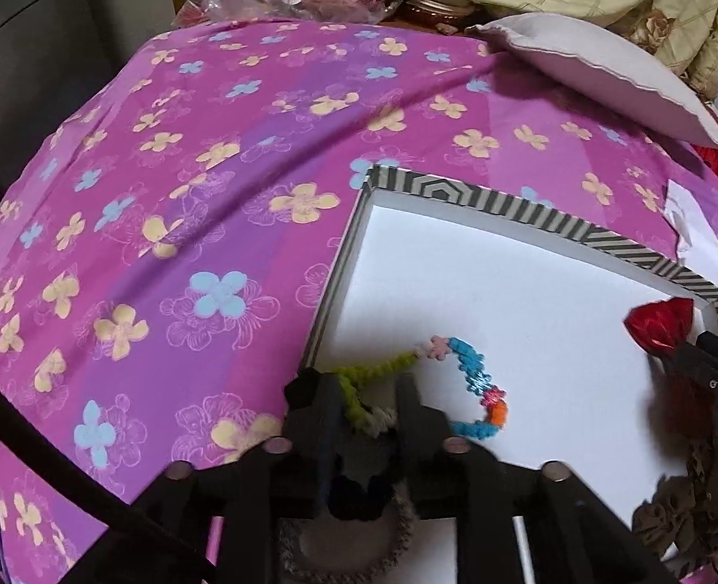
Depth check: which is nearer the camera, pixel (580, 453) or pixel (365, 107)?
Pixel (580, 453).

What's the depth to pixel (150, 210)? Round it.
20 centimetres.

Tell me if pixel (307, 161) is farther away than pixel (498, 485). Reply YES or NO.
YES.

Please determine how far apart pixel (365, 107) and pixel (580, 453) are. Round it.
30 centimetres.

